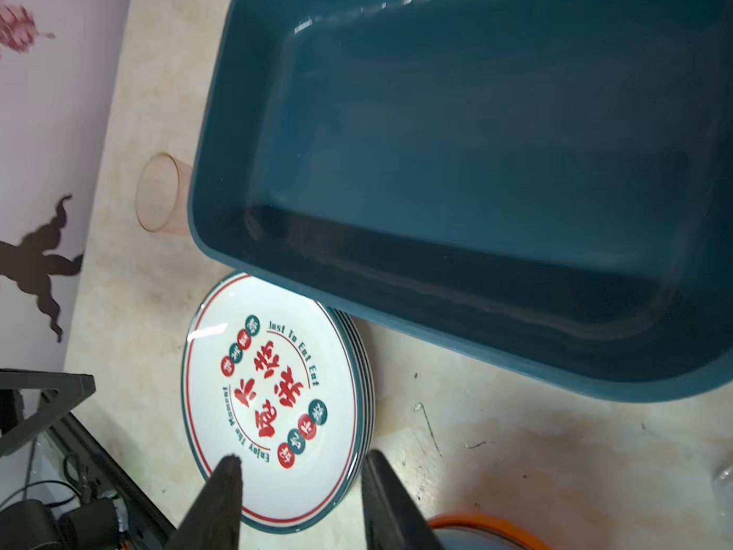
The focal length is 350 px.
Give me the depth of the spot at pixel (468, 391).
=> 26.4 centimetres
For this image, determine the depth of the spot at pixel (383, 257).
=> 28.9 centimetres
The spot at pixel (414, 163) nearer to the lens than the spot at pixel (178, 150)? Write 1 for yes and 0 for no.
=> 1
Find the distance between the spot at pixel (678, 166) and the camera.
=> 22.4 centimetres
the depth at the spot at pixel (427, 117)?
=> 28.1 centimetres
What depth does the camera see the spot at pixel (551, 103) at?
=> 25.1 centimetres
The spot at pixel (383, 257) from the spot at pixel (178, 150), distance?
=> 32.3 centimetres
